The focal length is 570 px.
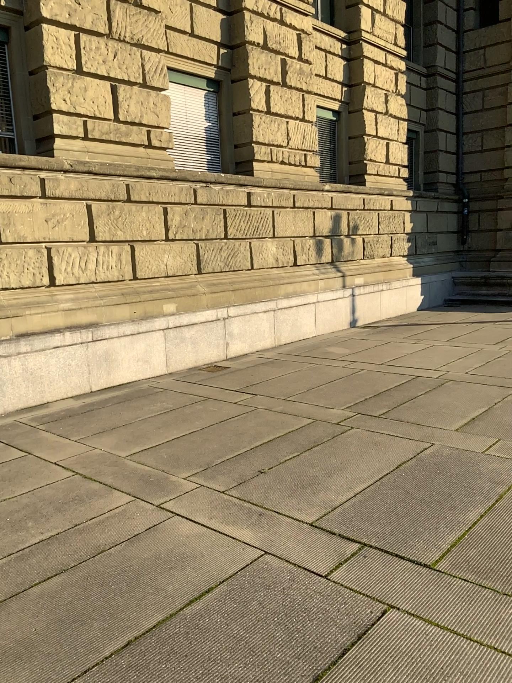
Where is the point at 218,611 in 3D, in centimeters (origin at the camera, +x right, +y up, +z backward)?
(-16, -124, -255)

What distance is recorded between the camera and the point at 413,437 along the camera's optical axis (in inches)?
184

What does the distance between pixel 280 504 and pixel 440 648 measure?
1.53 meters

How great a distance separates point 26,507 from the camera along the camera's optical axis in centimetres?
370

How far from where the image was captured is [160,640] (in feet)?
7.81

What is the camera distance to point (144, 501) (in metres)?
3.74

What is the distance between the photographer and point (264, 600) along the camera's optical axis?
2609 millimetres

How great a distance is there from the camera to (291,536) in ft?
10.5

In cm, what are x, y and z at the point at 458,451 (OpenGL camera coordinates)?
(155, -89, -431)

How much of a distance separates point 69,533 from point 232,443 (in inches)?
68.1

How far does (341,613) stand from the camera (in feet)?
8.15

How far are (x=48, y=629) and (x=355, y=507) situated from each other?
1.85 meters

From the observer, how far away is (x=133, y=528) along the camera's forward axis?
3.37m

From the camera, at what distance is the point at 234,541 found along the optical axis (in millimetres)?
3158

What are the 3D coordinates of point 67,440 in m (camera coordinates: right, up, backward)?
(-1.64, -0.93, -4.94)

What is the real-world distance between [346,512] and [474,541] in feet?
2.62
